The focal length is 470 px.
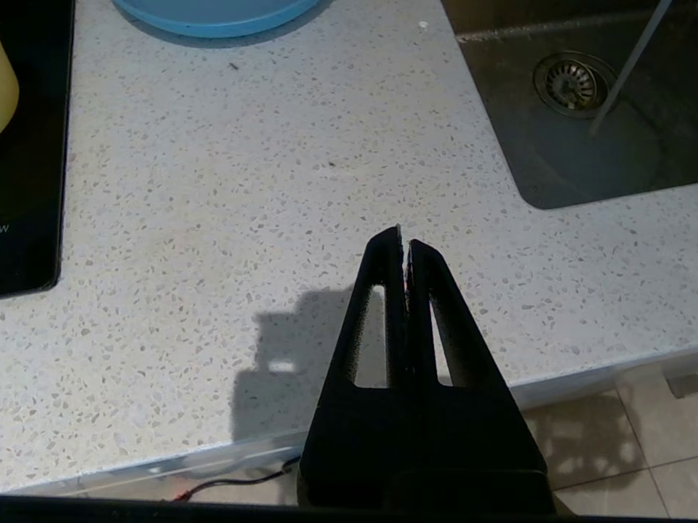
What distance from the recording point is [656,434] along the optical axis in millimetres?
1066

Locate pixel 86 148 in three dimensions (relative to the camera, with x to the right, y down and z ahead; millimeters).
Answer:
(-177, -76, 321)

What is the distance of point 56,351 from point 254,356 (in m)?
0.111

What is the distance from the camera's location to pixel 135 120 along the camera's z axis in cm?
33.1

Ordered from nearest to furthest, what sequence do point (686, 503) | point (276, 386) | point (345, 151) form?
point (276, 386) < point (345, 151) < point (686, 503)

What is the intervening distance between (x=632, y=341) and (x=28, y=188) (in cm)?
38.1

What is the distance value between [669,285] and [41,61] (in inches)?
17.81

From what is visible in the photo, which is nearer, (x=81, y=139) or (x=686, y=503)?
(x=81, y=139)

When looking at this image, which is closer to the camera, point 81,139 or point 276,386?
point 276,386

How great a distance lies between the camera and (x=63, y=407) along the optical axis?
25.2 centimetres

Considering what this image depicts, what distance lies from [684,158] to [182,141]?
610 millimetres

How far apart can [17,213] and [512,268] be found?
308 millimetres

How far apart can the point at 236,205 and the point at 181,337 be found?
8.9 cm

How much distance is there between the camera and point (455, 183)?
0.311m

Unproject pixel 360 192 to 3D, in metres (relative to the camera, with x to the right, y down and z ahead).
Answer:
(0.008, -0.044, 0.308)

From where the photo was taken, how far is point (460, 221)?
29.9 cm

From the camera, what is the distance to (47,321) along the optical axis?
0.272m

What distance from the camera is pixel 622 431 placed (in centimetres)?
106.5

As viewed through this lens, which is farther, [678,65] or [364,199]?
[678,65]

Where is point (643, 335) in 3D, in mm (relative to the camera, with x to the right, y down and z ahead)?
(169, 43, 269)

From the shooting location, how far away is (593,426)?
1068mm

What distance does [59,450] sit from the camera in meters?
0.242

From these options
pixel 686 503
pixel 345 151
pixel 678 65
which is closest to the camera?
pixel 345 151
